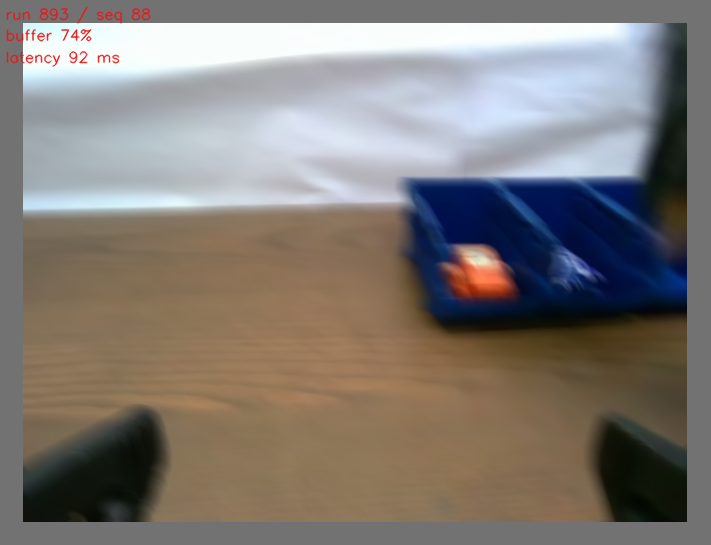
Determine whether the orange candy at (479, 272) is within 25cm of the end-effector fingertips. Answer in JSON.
{"answer": false}

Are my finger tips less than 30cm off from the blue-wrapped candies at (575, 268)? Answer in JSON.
{"answer": false}

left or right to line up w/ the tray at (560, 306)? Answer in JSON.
{"answer": "right"}

